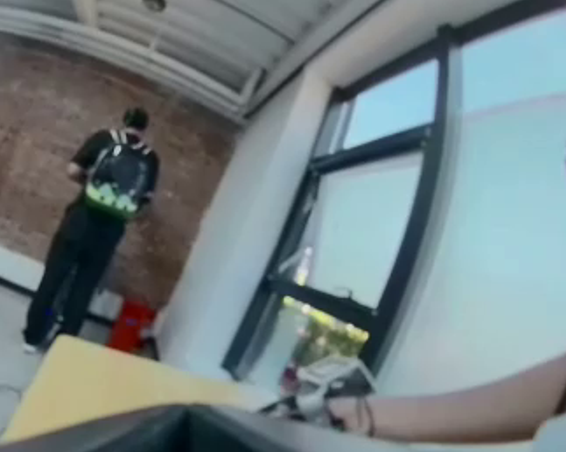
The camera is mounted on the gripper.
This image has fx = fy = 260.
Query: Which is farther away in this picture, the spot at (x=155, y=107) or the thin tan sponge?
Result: not found
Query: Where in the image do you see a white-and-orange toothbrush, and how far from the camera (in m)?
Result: no white-and-orange toothbrush visible
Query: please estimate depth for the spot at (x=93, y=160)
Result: approx. 1.30 m
